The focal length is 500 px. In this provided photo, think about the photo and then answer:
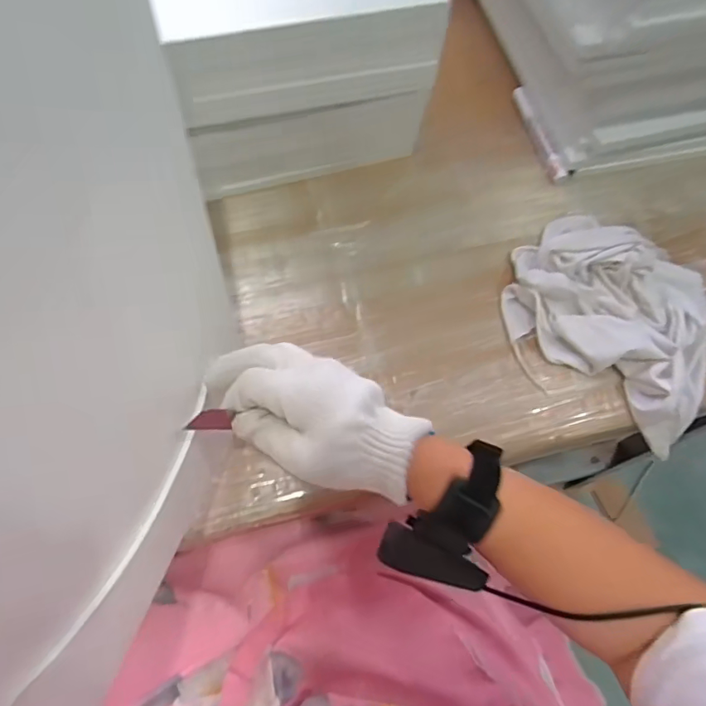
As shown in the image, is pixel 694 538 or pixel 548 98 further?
pixel 694 538

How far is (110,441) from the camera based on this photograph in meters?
0.305

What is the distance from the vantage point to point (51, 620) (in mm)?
225

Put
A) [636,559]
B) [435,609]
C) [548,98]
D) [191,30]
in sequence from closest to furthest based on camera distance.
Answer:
[636,559], [191,30], [435,609], [548,98]

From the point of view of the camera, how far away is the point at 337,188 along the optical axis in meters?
0.572

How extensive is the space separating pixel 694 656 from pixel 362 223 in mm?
446

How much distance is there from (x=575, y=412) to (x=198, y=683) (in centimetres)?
41.2

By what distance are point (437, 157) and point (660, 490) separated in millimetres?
1113

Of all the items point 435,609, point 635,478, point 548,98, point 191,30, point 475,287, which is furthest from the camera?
point 635,478

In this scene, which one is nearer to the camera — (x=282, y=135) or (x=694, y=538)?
(x=282, y=135)

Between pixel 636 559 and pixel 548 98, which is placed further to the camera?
pixel 548 98

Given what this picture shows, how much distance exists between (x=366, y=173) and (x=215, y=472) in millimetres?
367

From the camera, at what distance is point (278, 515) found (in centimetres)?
43.4

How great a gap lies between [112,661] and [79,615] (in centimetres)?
4.3

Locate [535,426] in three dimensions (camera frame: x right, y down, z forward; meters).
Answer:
(0.165, 0.067, 0.456)

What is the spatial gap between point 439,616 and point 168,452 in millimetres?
282

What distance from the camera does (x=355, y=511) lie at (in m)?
0.499

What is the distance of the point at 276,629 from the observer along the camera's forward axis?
461 mm

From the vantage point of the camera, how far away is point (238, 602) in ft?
1.456

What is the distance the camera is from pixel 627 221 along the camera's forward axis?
1.843 ft

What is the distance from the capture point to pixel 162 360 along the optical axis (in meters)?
0.337

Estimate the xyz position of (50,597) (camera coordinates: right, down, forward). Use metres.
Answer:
(-0.141, 0.114, 0.225)

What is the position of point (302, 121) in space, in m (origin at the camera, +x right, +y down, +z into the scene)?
(-0.051, -0.233, 0.521)
